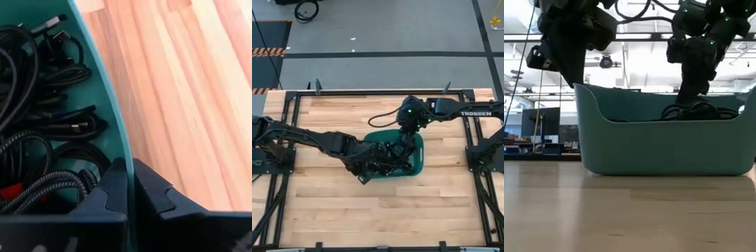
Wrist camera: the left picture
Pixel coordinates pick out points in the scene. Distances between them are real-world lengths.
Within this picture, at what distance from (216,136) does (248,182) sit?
0.158 feet

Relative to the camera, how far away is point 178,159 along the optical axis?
0.22m

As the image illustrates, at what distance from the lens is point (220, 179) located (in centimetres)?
21.4

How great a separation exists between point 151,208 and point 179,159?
0.16 metres

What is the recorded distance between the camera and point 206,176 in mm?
216

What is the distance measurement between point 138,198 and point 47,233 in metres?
0.05

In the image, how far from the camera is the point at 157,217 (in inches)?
2.49

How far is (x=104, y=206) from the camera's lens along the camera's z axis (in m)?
0.06

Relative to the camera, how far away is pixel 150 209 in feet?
0.23

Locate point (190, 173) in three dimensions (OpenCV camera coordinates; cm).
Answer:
(5.9, 4.5, 21.7)

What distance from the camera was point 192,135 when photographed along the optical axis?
22.6 centimetres

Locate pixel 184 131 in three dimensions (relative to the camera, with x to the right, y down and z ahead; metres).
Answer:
(0.056, 0.006, 0.227)

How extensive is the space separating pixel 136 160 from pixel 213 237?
6.2 cm

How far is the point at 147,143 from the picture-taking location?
22.7 cm

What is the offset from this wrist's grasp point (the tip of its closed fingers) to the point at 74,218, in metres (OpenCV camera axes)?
(-0.009, -0.004, -0.075)

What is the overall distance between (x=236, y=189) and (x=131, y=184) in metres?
0.16

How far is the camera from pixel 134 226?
8.5 cm

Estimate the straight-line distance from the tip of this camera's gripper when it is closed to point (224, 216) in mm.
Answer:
74

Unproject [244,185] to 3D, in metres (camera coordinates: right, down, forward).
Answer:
(0.105, 0.053, 0.210)
